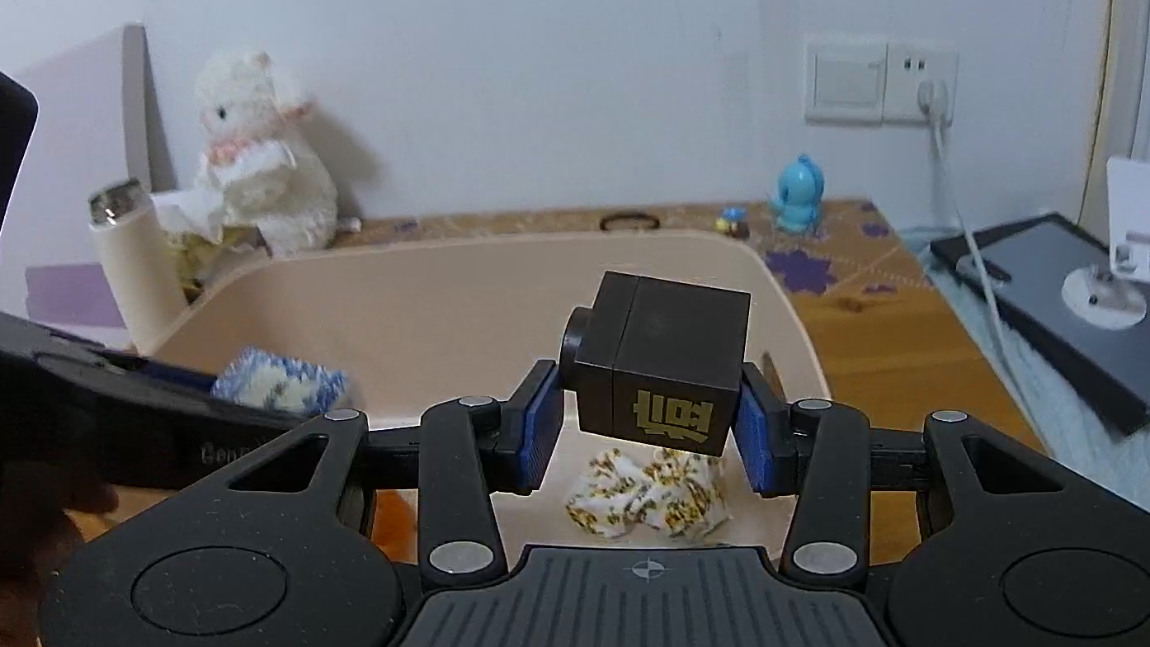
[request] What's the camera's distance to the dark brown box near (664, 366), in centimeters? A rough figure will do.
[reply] Roughly 13 centimeters
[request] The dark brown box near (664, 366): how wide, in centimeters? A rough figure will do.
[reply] Roughly 4 centimeters
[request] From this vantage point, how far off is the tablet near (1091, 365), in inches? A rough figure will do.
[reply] Roughly 17 inches
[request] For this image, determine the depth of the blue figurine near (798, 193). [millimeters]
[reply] Roughly 572 millimeters
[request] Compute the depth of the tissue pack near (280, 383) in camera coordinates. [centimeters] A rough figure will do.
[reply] Roughly 20 centimeters
